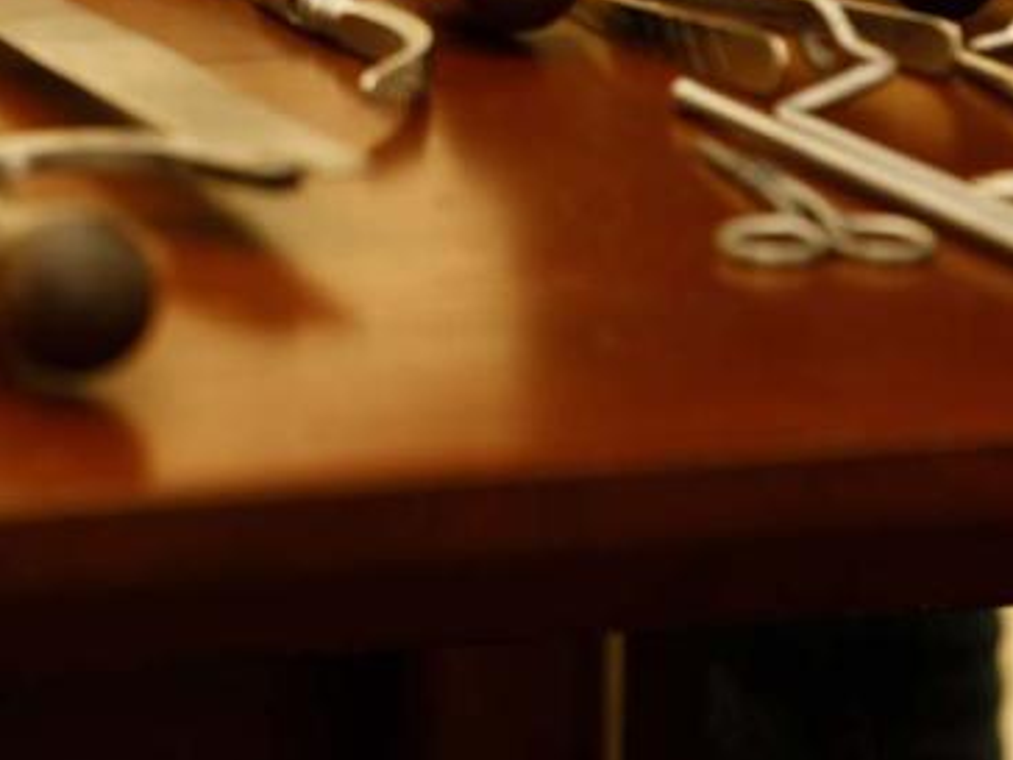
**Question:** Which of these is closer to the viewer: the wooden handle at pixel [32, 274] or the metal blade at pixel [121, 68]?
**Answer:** The wooden handle sits closer.

